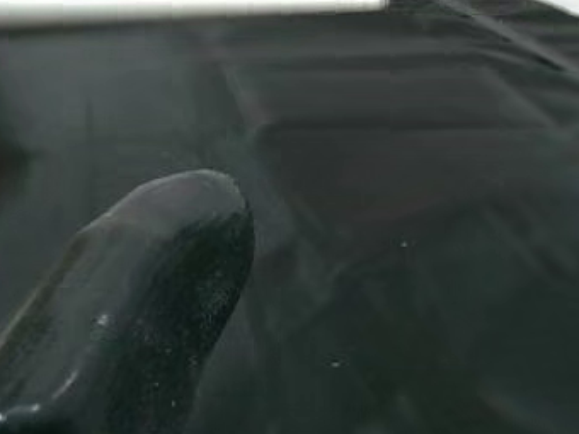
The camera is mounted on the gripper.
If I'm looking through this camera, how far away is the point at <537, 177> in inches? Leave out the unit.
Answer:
13.2
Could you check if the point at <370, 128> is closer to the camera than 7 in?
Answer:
No.
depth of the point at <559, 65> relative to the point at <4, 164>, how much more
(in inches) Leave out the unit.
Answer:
4.5
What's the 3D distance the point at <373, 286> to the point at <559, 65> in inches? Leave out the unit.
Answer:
11.2
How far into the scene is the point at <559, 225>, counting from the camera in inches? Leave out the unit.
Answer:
11.8
